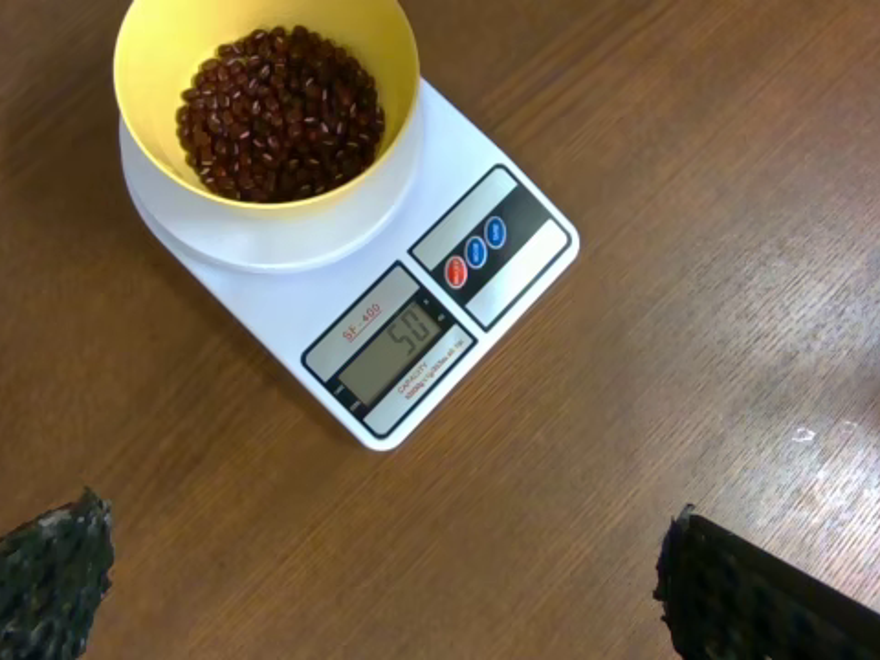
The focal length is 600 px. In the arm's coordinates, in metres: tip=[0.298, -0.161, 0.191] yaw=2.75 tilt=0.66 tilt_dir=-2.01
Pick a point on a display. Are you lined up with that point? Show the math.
Display: at (407, 336)
Spot straight below the gripper: (377, 481)
Gap right in the image ≈ 0.014 m
Gap up in the image ≈ 0.068 m
Image right, in the arm's axes = (cos(yaw), sin(yaw)) = (cos(2.75), sin(2.75)) = (-0.924, 0.382)
Image up, in the arm's axes = (-sin(yaw), cos(yaw)) = (-0.382, -0.924)
Move = gap right * image right + gap up * image up = 0.014 * (-0.924, 0.382) + 0.068 * (-0.382, -0.924) = (-0.039, -0.057) m
Goal = tip + move = (0.298, -0.161) + (-0.039, -0.057) = (0.259, -0.218) m
Distance to move = sqrt((-0.039)^2 + (-0.057)^2) = 0.069 m
Lined up (within 0.02 m)? 0.069 >= 0.02, so no
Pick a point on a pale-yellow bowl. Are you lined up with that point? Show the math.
Pale-yellow bowl: at (176, 30)
Spot straight below the gripper: (377, 481)
Gap right in the image ≈ -0.089 m
Gap up in the image ≈ 0.190 m
Image right, in the arm's axes = (cos(yaw), sin(yaw)) = (cos(2.75), sin(2.75)) = (-0.924, 0.382)
Image up, in the arm's axes = (-sin(yaw), cos(yaw)) = (-0.382, -0.924)
Move = gap right * image right + gap up * image up = -0.089 * (-0.924, 0.382) + 0.190 * (-0.382, -0.924) = (0.010, -0.210) m
Goal = tip + move = (0.298, -0.161) + (0.010, -0.210) = (0.308, -0.371) m
Distance to move = sqrt(0.010^2 + (-0.210)^2) = 0.210 m
Lined up (within 0.02 m)? 0.210 >= 0.02, so no
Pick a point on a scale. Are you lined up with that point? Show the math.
Scale: at (380, 290)
Spot straight below the gripper: (377, 481)
Gap right in the image ≈ 0.001 m
Gap up in the image ≈ 0.090 m
Image right, in the arm's axes = (cos(yaw), sin(yaw)) = (cos(2.75), sin(2.75)) = (-0.924, 0.382)
Image up, in the arm's axes = (-sin(yaw), cos(yaw)) = (-0.382, -0.924)
Move = gap right * image right + gap up * image up = 0.001 * (-0.924, 0.382) + 0.090 * (-0.382, -0.924) = (-0.035, -0.083) m
Goal = tip + move = (0.298, -0.161) + (-0.035, -0.083) = (0.263, -0.244) m
Distance to move = sqrt((-0.035)^2 + (-0.083)^2) = 0.090 m
Lined up (within 0.02 m)? 0.090 >= 0.02, so no
